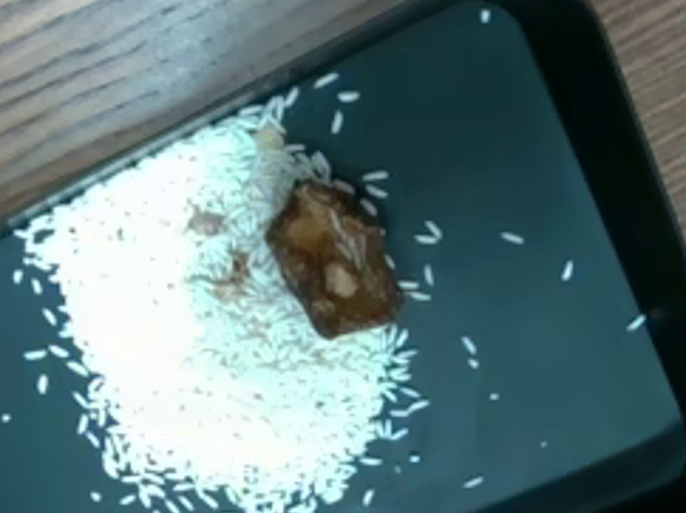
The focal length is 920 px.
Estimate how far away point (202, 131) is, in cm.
25.6
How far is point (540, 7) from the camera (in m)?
0.23
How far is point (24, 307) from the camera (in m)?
0.28
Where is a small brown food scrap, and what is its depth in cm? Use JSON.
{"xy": [327, 239], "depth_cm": 24.7}
